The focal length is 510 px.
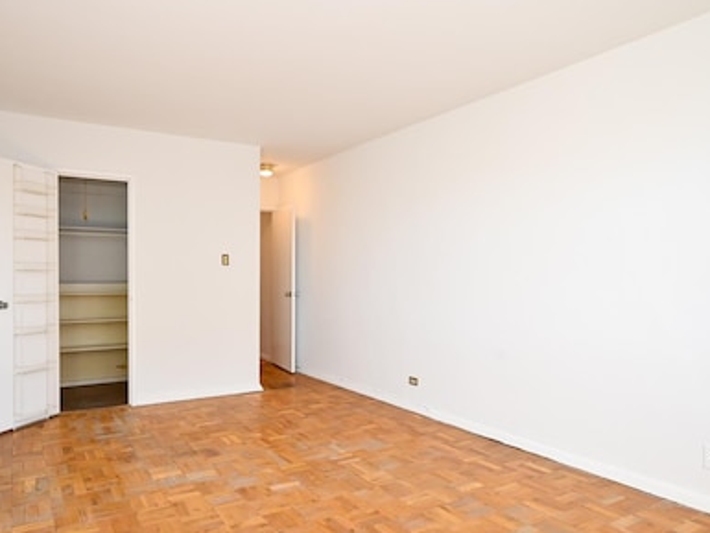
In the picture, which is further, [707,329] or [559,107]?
[559,107]

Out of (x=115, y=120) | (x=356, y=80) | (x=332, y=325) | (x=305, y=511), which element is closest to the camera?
(x=305, y=511)

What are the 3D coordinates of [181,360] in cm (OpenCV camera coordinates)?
(-170, 91, 479)

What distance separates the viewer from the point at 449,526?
2.49 meters

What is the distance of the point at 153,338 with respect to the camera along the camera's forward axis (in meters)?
4.64

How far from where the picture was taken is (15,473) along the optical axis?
2.89m

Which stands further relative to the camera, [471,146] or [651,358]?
[471,146]

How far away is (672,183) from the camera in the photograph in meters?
2.98

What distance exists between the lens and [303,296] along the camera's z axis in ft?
20.8

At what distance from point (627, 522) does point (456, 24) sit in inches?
106

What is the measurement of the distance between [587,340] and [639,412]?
1.62 ft

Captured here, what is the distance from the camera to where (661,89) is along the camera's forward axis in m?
3.03

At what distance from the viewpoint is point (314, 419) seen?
4.24 m

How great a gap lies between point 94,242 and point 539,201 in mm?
4692

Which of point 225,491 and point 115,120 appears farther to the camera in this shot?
point 115,120

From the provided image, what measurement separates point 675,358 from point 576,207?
3.48ft

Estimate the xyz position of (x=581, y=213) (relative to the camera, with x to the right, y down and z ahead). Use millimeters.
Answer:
(1420, -335, 3410)

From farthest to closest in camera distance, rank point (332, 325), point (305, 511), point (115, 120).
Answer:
point (332, 325), point (115, 120), point (305, 511)

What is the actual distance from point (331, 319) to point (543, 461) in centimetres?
289

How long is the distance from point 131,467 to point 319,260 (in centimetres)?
340

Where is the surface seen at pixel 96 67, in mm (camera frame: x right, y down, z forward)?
(-1675, -1284, 3186)

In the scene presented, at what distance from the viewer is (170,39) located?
285 cm

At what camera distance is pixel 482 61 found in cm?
335
